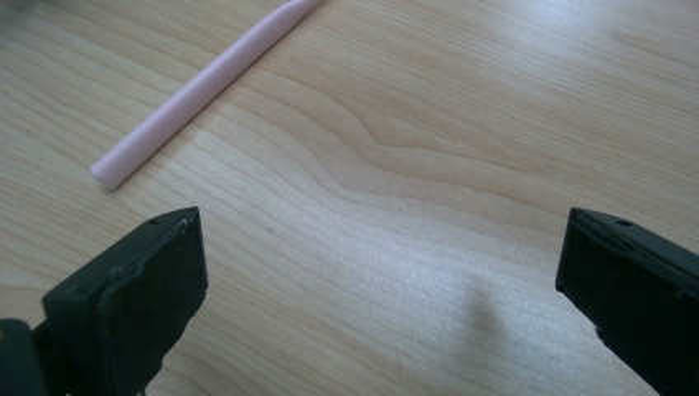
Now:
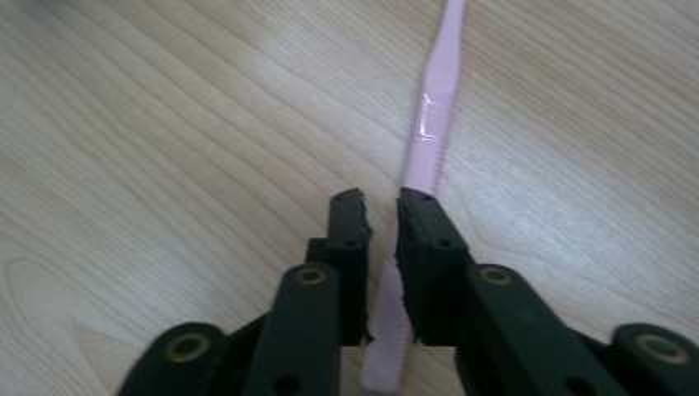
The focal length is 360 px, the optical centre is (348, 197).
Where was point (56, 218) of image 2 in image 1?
out of view
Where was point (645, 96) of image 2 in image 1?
[472, 43]
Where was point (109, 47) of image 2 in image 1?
[54, 51]
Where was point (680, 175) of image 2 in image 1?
[507, 84]
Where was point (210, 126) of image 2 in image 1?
[145, 95]
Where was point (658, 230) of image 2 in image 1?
[504, 118]
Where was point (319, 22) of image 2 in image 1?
[237, 22]
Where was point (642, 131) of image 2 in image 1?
[476, 61]
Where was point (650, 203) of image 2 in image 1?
[494, 102]
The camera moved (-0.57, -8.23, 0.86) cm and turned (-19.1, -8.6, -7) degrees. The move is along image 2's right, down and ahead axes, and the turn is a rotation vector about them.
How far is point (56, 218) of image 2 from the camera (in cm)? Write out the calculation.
Match in image 1: out of view, so can't triangulate
Depth ~ 14.9 cm
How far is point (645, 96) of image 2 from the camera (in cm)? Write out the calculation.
Match in image 1: (472, 43)
Lens distortion: small
With the camera's turn undone = (472, 43) rotated by (19.1, 8.6, 7) degrees = (610, -125)
Parallax in y = -125 - 96 = -221 px
Pixels from centre = -125 - 197 = -322 px
Depth = (focal length * move down - pixels from centre * move ahead) / parallax = (360 * (-8.23) - (-322) * 0.86) / (-221) = (-2962.8 - (-276.92)) / (-221) = -2685.88 / (-221) = 12.2 cm
